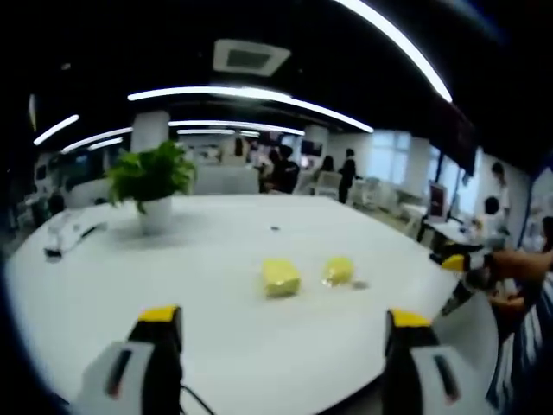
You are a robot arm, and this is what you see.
Looking at the soft yellow silicone block at x=281, y=276 and the plant, what sits nearer the lens is the soft yellow silicone block.
From the image, the width of the soft yellow silicone block at x=281, y=276 is estimated at 7.3 centimeters.
